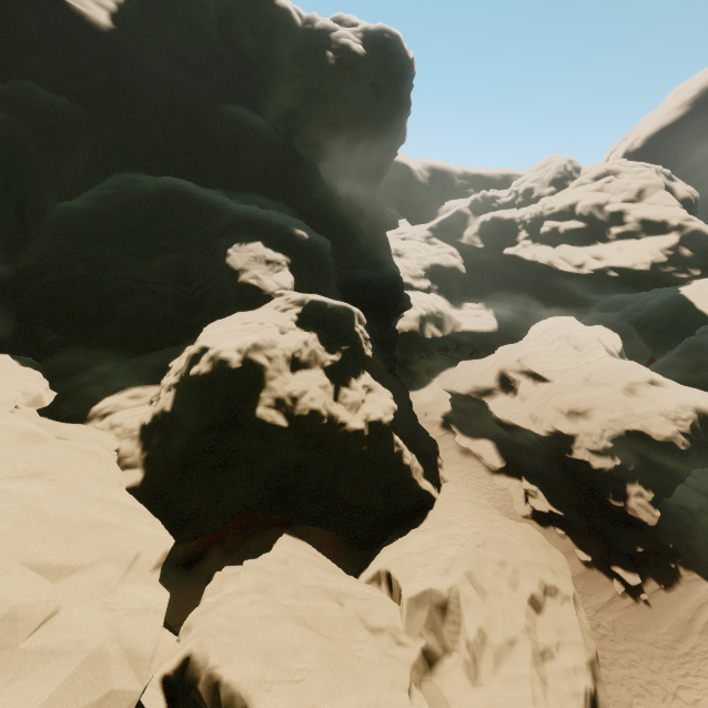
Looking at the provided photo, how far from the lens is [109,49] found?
22371mm

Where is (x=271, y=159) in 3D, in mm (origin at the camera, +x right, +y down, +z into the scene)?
(-6858, -16169, 29508)

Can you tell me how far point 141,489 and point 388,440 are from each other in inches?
346

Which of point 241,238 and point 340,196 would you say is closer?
point 241,238

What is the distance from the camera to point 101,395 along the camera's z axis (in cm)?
1340

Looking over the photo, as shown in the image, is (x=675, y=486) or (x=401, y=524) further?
(x=675, y=486)

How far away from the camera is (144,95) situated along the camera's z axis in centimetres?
2426

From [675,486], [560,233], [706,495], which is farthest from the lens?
[560,233]

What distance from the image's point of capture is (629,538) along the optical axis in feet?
57.7

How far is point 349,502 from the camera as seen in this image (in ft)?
49.0

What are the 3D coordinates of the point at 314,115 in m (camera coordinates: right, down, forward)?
(-3.39, -20.53, 30.65)

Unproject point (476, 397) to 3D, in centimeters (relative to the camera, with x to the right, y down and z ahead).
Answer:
(906, 324, 2620)

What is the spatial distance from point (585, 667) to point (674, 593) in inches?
388

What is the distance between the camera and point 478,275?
2139 inches

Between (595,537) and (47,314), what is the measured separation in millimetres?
29458

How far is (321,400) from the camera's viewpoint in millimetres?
12367

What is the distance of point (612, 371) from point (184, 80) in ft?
120

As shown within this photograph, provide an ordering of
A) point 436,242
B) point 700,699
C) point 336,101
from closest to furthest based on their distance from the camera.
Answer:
point 700,699 → point 336,101 → point 436,242

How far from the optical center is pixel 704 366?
35.4 meters

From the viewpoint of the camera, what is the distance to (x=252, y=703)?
6.20m

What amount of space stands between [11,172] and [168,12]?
19.8 metres

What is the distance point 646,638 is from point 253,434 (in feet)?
59.4

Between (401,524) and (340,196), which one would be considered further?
(340,196)
